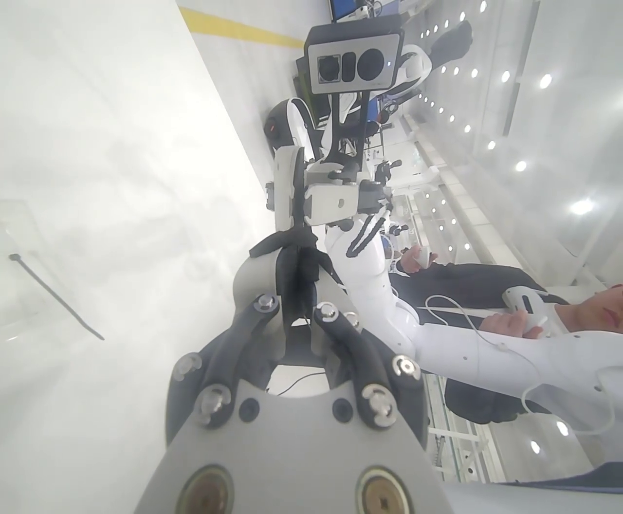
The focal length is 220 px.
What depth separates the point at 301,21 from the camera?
120.29 inches

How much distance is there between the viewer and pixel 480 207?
5.620m

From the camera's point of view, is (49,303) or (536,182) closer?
(49,303)

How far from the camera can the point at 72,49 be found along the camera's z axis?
22.5 cm

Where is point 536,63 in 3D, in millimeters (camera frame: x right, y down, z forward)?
(4373, -3547, 4003)

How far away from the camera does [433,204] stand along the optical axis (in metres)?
5.939

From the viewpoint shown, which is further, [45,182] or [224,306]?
[224,306]

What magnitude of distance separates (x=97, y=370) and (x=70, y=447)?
62 mm

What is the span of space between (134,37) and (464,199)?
7218mm

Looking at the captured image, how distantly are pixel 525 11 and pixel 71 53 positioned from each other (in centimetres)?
719.3

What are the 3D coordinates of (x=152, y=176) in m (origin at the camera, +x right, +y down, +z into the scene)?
(-0.199, -0.106, 0.292)

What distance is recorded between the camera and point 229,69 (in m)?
1.529

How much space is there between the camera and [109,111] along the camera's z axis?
9.94 inches

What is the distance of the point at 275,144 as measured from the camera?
6.309 ft

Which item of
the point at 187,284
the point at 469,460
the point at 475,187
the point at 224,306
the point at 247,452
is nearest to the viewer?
the point at 247,452

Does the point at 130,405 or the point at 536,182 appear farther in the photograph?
the point at 536,182

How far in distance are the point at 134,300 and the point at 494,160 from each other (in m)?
7.338

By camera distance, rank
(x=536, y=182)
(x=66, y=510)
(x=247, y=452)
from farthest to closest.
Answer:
(x=536, y=182)
(x=66, y=510)
(x=247, y=452)

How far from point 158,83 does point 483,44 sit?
7.665 m

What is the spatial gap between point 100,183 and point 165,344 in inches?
8.11

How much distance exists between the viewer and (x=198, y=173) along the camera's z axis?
0.366 meters

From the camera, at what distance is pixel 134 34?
0.935ft

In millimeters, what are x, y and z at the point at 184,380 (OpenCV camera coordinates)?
(-37, 40, 69)
